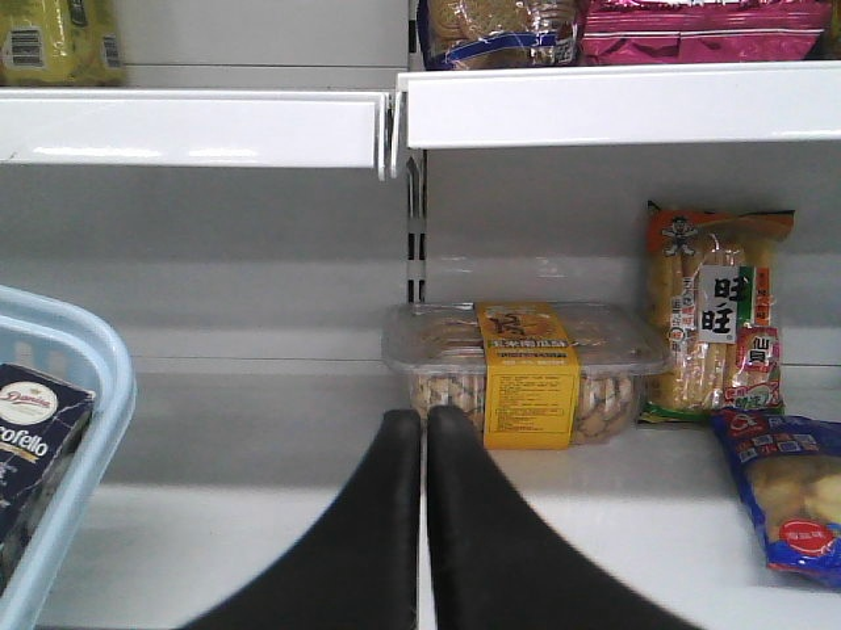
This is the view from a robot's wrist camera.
Would the NumPy slice img[:, img.shape[1] // 2:] include the light blue basket at pixel (47, 335)?
A: no
B: yes
A

If the two vertical halves of the frame changed places, would the light blue basket at pixel (47, 335) be found to the right of the centre line?
A: yes
B: no
A

